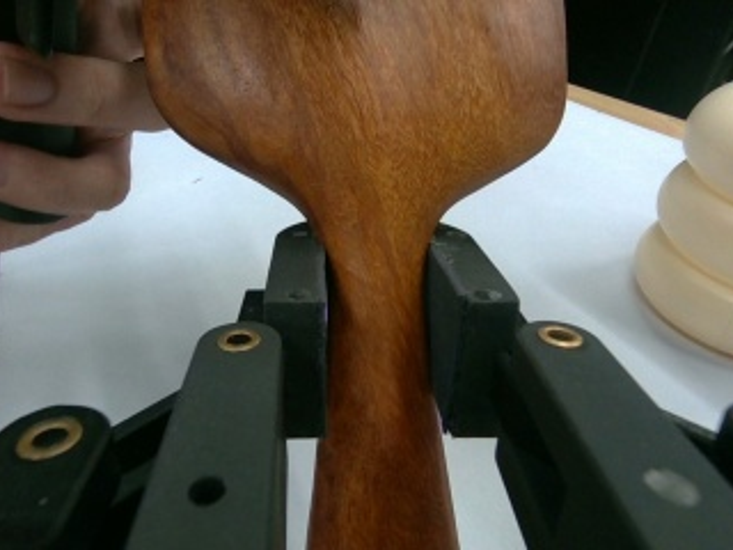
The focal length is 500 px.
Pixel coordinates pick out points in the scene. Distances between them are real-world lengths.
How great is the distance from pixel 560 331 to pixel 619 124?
1.449ft

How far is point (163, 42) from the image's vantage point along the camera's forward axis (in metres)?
0.09

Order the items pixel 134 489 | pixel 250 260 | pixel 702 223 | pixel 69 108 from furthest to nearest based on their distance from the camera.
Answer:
1. pixel 250 260
2. pixel 702 223
3. pixel 69 108
4. pixel 134 489

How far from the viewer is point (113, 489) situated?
2.39 inches

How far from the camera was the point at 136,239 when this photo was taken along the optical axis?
29.9 cm

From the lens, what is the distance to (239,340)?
0.07 meters

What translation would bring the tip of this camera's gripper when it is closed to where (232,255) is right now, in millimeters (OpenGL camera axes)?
(-79, 18, -173)

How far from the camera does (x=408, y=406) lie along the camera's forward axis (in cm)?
9.0

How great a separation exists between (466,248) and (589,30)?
1.51m

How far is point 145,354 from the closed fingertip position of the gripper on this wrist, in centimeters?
15.5

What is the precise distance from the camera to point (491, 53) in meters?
0.10

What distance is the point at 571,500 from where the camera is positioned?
0.06 m

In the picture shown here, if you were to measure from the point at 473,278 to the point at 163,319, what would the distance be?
199 millimetres

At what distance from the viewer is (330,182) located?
0.10 m

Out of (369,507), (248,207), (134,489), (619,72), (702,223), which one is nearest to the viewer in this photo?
(134,489)

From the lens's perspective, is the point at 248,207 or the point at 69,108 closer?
the point at 69,108

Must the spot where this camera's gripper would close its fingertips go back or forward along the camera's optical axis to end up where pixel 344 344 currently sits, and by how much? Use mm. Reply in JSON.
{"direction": "back", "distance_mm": 21}

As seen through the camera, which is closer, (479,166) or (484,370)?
(484,370)

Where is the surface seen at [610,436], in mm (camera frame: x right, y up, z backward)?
(26, -18, -56)

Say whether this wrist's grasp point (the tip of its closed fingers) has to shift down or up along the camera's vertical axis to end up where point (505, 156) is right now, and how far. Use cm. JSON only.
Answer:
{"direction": "up", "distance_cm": 3.0}

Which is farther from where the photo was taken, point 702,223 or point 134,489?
point 702,223

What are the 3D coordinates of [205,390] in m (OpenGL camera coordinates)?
(-0.020, -0.014, -0.061)

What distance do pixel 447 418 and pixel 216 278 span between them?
209 mm

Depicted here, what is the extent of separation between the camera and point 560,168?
1.246 feet

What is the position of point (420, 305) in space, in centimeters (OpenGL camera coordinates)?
(1.0, -0.6, -9.4)

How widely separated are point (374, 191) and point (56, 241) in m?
0.28
